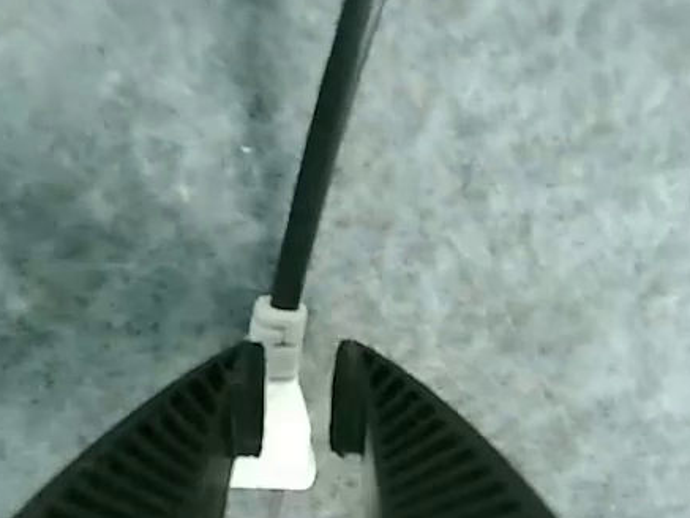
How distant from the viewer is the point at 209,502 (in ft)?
0.326

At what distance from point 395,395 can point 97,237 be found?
0.060 metres

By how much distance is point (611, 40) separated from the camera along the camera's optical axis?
4.48 inches

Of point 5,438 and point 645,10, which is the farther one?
point 5,438

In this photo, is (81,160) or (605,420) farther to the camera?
(605,420)

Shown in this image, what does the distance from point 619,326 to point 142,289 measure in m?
0.090

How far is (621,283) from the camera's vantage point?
0.436ft

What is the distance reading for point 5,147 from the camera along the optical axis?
12.1 centimetres

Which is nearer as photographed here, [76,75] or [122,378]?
[76,75]

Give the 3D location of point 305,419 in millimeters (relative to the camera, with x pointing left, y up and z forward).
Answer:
(8, -30, 136)

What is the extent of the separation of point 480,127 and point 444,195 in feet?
0.043

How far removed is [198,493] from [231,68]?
2.57 inches

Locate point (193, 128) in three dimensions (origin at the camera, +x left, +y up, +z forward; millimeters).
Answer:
(26, 22, 119)

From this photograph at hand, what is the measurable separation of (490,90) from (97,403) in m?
0.097

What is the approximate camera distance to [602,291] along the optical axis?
13.4 cm

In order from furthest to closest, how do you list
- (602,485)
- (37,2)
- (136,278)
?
(602,485) > (136,278) > (37,2)

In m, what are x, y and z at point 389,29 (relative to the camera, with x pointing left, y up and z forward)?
(-0.007, 0.037, 0.113)

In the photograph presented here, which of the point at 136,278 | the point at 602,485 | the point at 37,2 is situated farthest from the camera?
the point at 602,485

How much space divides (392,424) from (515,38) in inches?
2.50

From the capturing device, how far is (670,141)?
12.1 cm

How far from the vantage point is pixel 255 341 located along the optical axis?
128mm

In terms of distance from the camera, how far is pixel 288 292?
4.85 inches

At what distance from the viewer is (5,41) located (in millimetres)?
113
